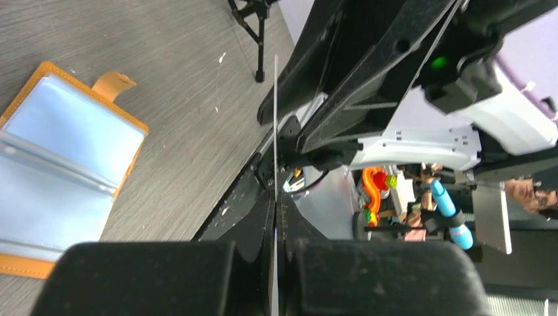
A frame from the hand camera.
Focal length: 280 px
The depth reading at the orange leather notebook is 233 millimeters.
